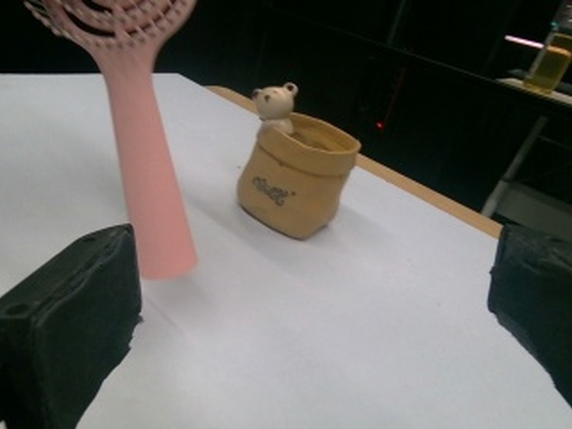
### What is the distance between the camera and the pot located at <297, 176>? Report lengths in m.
It's roughly 0.279 m from the lens.

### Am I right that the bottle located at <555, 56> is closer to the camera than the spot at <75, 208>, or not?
No

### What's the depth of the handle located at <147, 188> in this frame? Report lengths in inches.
That's 7.2 in.

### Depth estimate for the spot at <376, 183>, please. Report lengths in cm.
Approximately 44.2 cm.

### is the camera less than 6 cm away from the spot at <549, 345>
No

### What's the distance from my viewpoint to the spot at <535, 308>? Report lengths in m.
It's about 0.076 m away.

